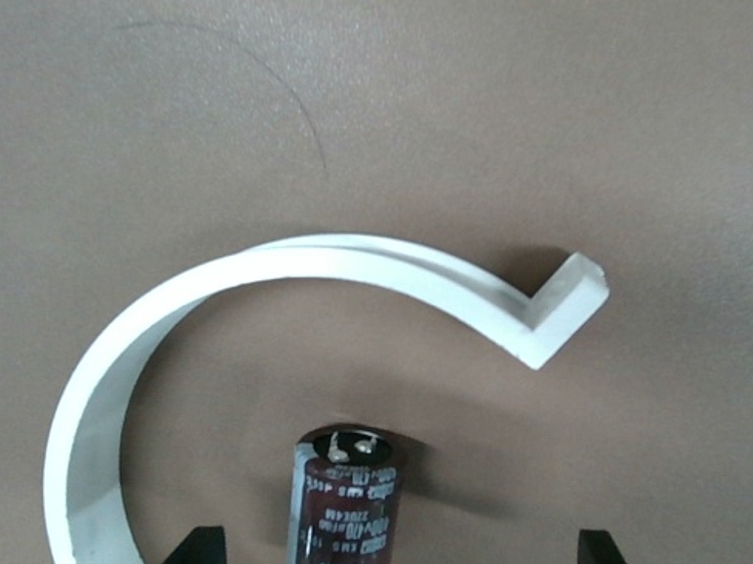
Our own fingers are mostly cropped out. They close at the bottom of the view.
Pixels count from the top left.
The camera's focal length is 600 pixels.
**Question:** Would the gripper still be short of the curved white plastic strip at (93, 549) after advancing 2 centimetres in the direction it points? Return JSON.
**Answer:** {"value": false}

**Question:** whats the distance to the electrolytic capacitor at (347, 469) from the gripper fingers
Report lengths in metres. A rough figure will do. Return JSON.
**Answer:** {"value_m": 0.03}

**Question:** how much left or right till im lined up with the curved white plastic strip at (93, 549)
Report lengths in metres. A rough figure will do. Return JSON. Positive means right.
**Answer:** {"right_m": -0.09}

